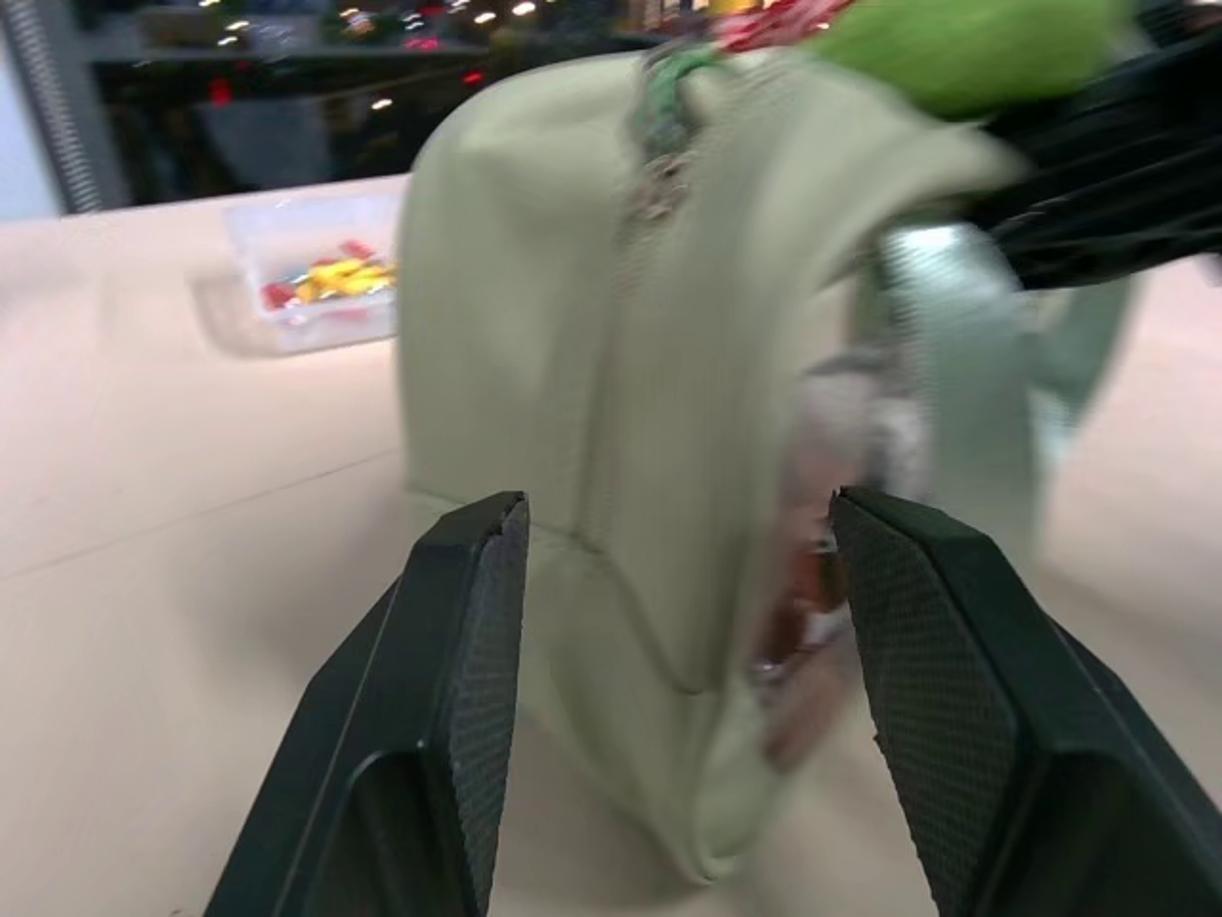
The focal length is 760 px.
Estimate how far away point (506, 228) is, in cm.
13.7
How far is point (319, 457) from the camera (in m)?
0.295
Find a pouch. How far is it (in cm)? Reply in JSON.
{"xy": [631, 383], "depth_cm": 11.9}
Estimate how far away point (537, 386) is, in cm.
14.0
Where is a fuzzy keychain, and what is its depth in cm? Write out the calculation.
Position in the image: (953, 46)
Opposite edges: (829, 61), (1112, 61)
Size in the image = 1112 − 829 = 283 px
True size ≈ 4.3 cm
Distance from the camera = focal length × true size / size in the image = 760 × 4.3 / 283 = 11.5 cm
